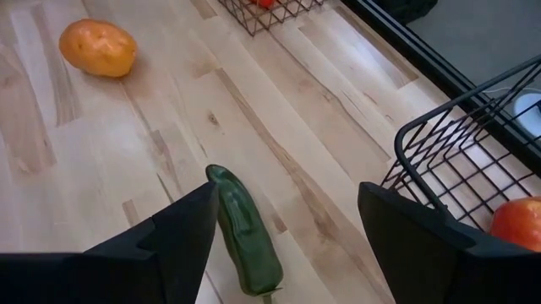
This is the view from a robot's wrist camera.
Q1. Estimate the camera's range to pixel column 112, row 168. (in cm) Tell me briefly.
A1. About 29.7 centimetres.

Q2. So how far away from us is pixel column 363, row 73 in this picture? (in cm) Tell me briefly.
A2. I'd estimate 36.9 centimetres.

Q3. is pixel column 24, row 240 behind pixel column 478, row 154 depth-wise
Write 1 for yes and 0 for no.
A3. 0

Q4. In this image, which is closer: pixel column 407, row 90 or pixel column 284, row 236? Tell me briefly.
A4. Pixel column 284, row 236, it seems.

